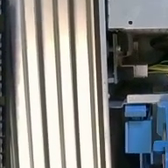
What's the range from the camera to the spot at pixel (154,41)?
The camera is 337 mm from the spot at pixel (154,41).
I need to know: is the spot at pixel (137,121) nearer the camera than the spot at pixel (149,58) is? Write 1 for yes and 0 for no.
1
How much farther from the camera is the spot at pixel (35,87) than the spot at pixel (99,24)?
About 196 mm further away.
Camera-to-spot at pixel (10,149) range?
About 456 mm.
The spot at pixel (28,108) — depth?
I'd say 455 mm.
From the spot at pixel (154,41), how far is the spot at pixel (149,58)?
Close to 55 mm.
